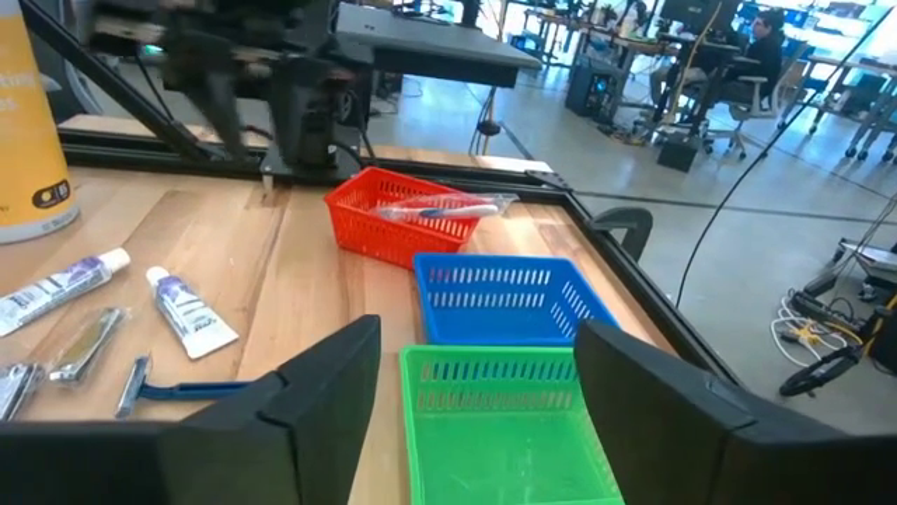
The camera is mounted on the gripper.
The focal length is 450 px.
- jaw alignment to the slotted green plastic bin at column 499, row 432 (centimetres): 2.8 right, 17.2 down
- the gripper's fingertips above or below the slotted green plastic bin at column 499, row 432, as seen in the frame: above
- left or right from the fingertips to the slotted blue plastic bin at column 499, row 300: right
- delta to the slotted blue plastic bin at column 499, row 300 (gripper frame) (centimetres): 4.2 right, 13.9 down, 29.9 forward
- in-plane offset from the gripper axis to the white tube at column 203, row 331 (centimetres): 19.6 left, 12.1 down
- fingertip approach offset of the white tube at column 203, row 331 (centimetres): 20.8
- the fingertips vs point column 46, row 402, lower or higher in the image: higher
